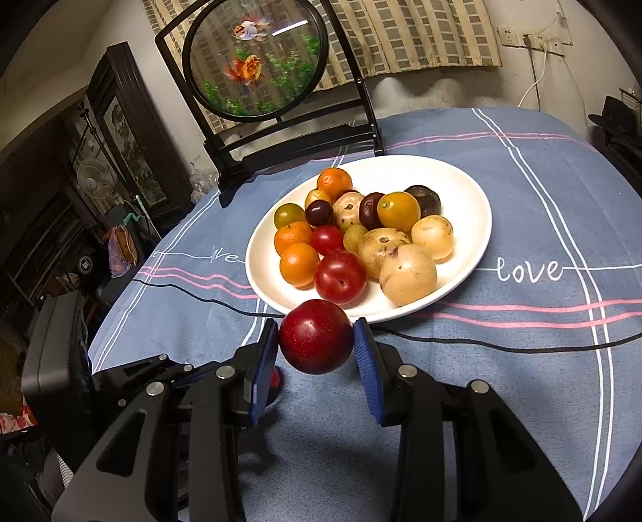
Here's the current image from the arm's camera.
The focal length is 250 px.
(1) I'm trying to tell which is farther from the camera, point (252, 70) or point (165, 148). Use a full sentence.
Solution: Of point (252, 70) and point (165, 148), the one sitting further away is point (165, 148).
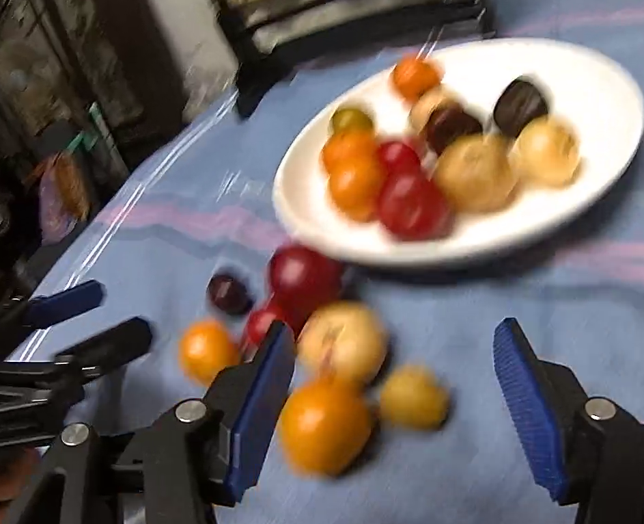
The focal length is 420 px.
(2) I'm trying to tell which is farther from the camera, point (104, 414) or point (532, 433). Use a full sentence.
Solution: Of point (104, 414) and point (532, 433), the one sitting further away is point (104, 414).
